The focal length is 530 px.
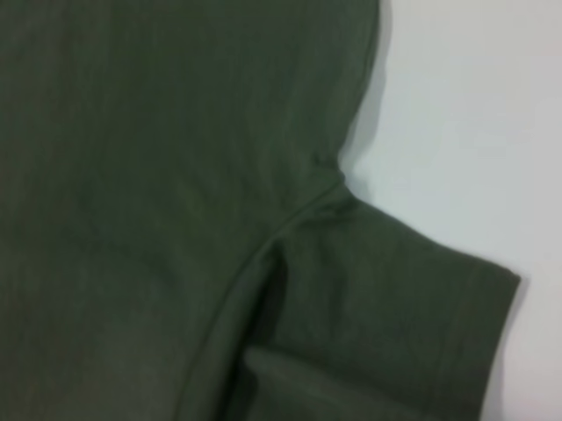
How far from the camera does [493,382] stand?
0.21 meters

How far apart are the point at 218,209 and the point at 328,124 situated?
0.07 meters

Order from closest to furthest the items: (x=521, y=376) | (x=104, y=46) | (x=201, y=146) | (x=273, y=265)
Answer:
(x=521, y=376), (x=273, y=265), (x=201, y=146), (x=104, y=46)

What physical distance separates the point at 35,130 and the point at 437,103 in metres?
0.22

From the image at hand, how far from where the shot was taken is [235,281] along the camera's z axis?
0.24 metres

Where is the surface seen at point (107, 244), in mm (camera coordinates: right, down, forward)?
(-88, 16, 265)

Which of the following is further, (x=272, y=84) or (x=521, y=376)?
(x=272, y=84)

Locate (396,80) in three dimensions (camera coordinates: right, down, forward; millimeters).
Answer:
(58, -69, 281)

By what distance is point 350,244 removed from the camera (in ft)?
0.80

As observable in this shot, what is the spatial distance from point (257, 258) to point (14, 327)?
0.394ft

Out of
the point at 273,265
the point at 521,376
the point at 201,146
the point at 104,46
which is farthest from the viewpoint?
the point at 104,46

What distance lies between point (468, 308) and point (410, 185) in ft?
0.21

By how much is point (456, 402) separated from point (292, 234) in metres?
0.10

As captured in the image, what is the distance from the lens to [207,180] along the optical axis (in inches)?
10.72

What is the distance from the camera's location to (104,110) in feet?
1.00

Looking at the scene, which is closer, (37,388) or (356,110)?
(37,388)

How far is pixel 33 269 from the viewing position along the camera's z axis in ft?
0.87

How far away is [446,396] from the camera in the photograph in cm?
21.0

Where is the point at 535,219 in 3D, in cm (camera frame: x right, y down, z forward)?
(10.9, 0.4, 23.5)

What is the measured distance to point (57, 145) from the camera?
300mm

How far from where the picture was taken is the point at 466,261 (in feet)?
0.76

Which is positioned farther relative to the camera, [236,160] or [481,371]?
[236,160]

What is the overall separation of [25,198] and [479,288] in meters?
0.23
